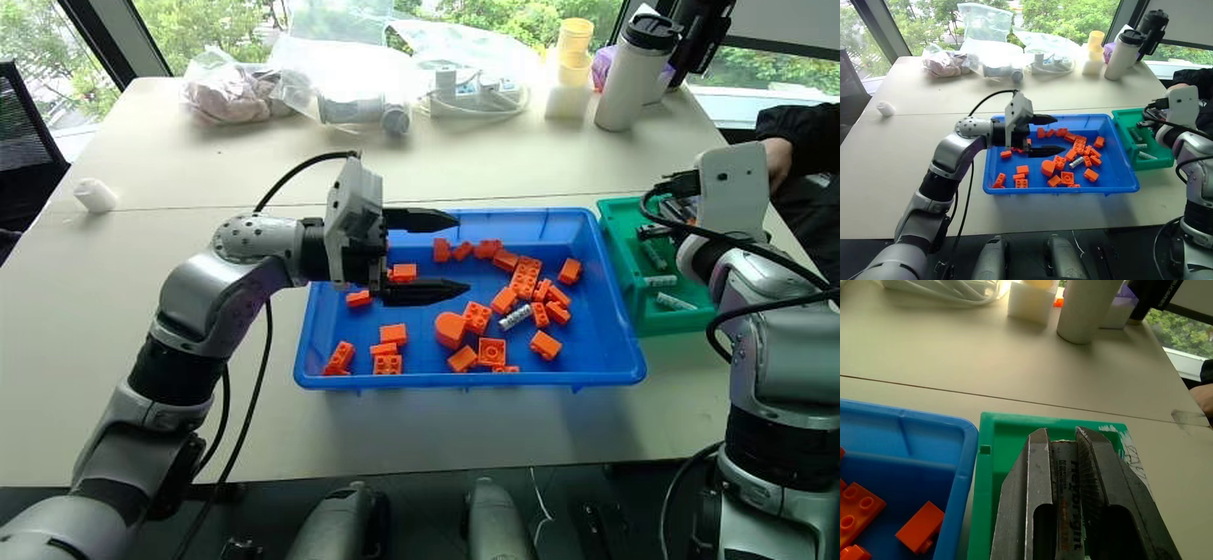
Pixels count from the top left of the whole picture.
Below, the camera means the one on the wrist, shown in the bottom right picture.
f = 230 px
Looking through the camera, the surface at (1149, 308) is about 53.6 centimetres away.
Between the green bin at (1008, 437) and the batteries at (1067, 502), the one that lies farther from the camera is the green bin.
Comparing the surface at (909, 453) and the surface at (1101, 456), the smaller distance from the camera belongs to the surface at (1101, 456).
